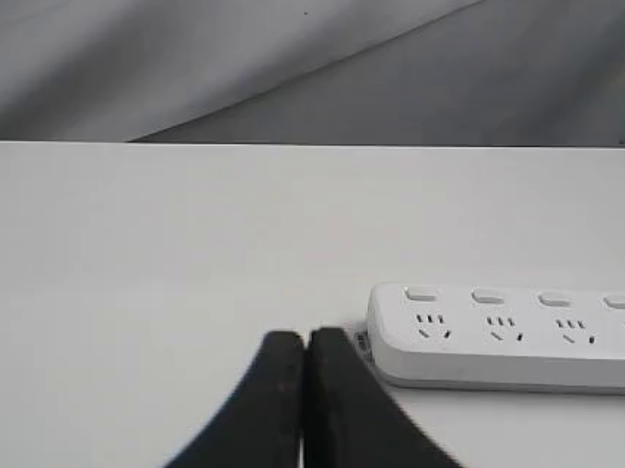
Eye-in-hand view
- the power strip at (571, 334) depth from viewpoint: 40.3 cm
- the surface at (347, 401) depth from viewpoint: 9.1 cm
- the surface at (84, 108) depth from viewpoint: 90.4 cm
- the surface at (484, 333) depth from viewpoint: 39.6 cm
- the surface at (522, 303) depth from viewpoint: 41.9 cm
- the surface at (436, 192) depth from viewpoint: 63.0 cm
